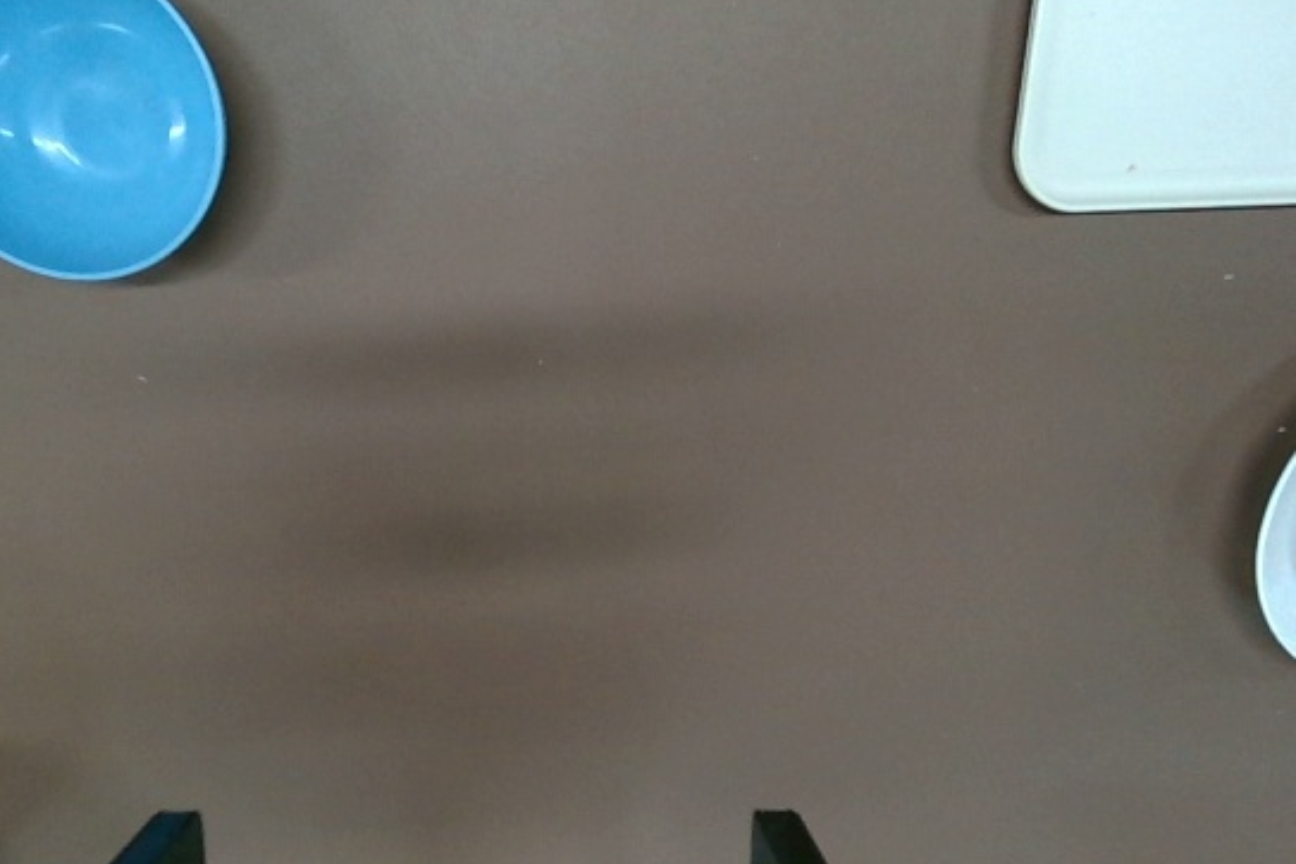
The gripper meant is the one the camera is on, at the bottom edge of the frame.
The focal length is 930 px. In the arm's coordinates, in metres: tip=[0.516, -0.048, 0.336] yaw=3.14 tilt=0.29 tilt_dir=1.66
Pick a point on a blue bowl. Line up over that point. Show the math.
Blue bowl: at (58, 106)
Where the gripper would land: (499, 358)
Offset right in the image ≈ -0.197 m
Offset up in the image ≈ 0.128 m
Image right, in the arm's axes = (cos(yaw), sin(yaw)) = (cos(3.14), sin(3.14)) = (-1.000, 0.002)
Image up, in the arm's axes = (-sin(yaw), cos(yaw)) = (-0.002, -1.000)
Move = offset right × image right + offset up × image up = -0.197 × (-1.000, 0.002) + 0.128 × (-0.002, -1.000) = (0.197, -0.128) m
New position = tip + move = (0.516, -0.048) + (0.197, -0.128) = (0.713, -0.176) m
Length of the move = √(0.197² + (-0.128)²) = 0.235 m
Lined up before the move (within 0.02 m)? 0.235 ≥ 0.02, so no
